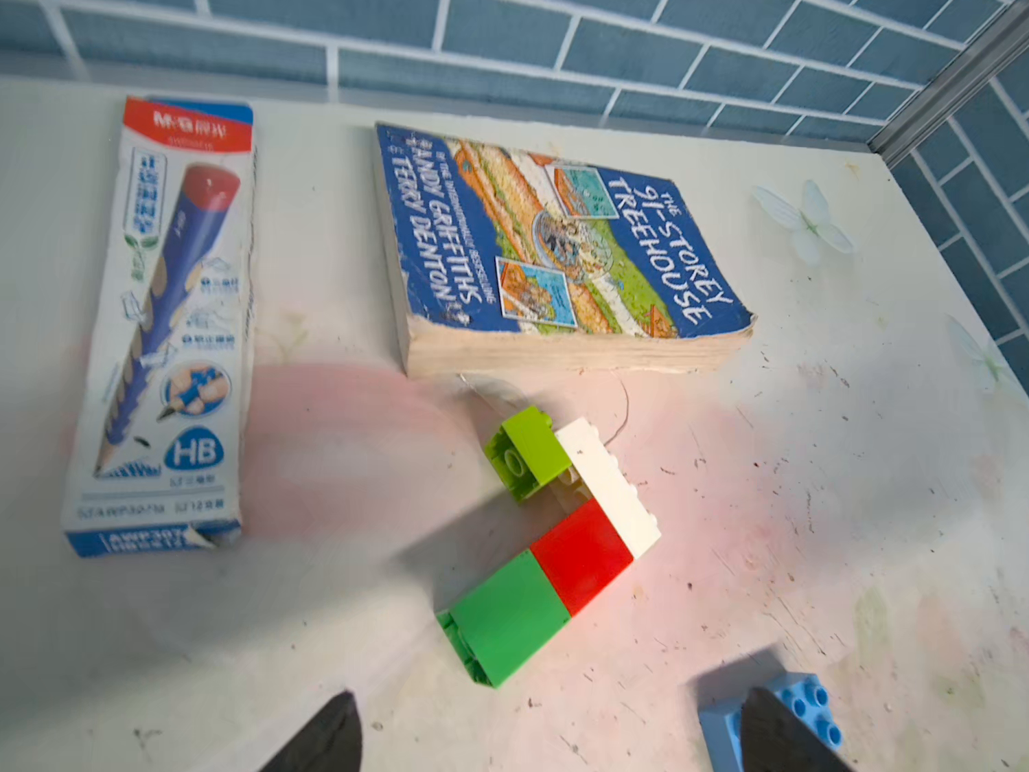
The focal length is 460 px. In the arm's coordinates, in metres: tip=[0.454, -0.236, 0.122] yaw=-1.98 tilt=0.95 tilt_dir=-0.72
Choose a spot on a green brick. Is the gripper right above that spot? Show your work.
Green brick: at (512, 612)
Spot straight below the gripper: (445, 676)
Gap right in the image ~ 0.018 m
Gap up in the image ~ 0.021 m
Image right, in the arm's axes = (cos(yaw), sin(yaw)) = (cos(-1.98), sin(-1.98)) = (-0.398, -0.917)
Image up, in the arm's axes = (-sin(yaw), cos(yaw)) = (0.917, -0.398)
Move = gap right * image right + gap up * image up = 0.018 * (-0.398, -0.917) + 0.021 * (0.917, -0.398) = (0.012, -0.025) m
New position = tip + move = (0.454, -0.236) + (0.012, -0.025) = (0.466, -0.261) m
Length of the move = sqrt(0.012**2 + (-0.025)**2) = 0.028 m
Lined up (within 0.02 m)? 0.028 >= 0.02, so no
